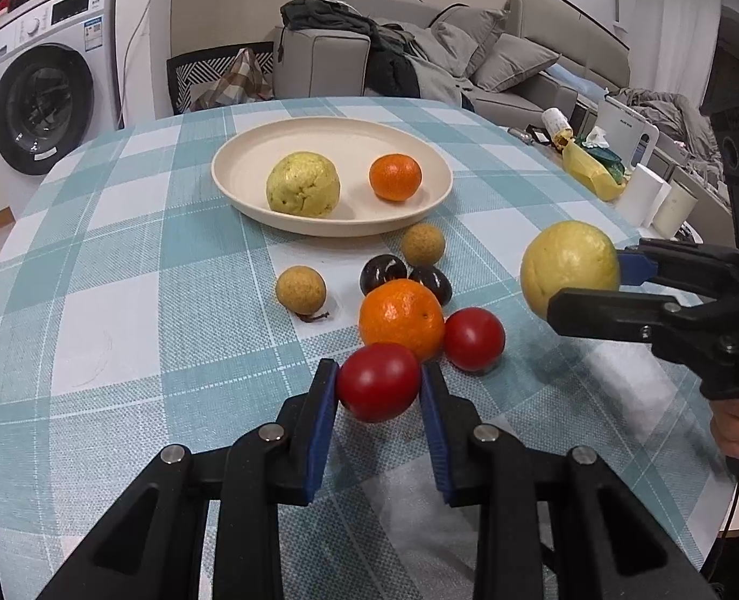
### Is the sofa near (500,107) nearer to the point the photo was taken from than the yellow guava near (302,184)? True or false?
false

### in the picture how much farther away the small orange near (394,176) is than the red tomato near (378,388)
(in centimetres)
12.3

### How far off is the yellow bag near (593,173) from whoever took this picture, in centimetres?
53.1

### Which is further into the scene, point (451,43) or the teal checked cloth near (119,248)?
point (451,43)

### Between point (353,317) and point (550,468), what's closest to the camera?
point (550,468)

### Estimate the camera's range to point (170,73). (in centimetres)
101.8

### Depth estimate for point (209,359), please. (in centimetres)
14.7

